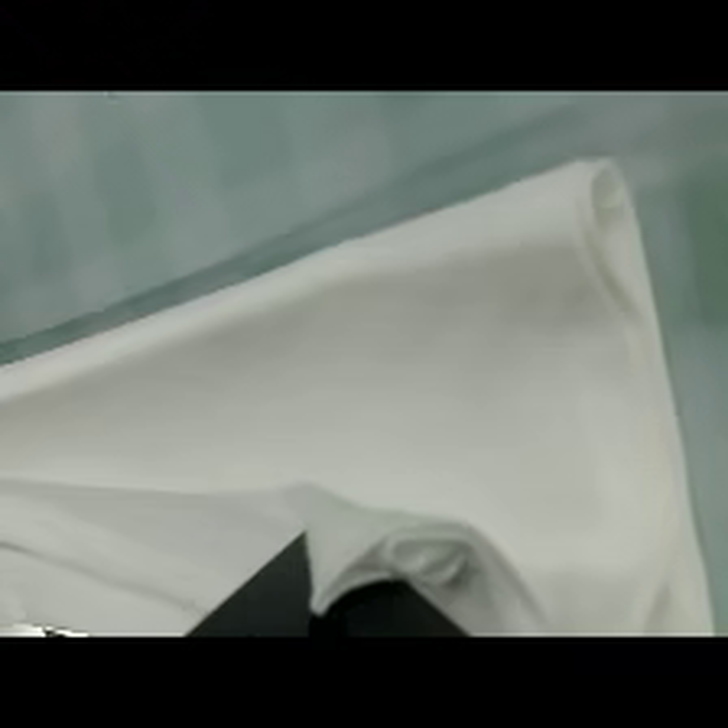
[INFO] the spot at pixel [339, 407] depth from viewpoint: 9.7 inches
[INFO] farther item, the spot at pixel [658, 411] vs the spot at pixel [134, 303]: the spot at pixel [134, 303]
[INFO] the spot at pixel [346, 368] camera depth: 9.6 inches
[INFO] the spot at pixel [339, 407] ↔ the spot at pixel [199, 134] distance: 4.6 inches
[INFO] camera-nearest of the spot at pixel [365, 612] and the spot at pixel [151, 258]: the spot at pixel [365, 612]
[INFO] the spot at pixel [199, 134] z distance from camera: 10.9 inches
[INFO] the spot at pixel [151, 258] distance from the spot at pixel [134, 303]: 1.0 inches
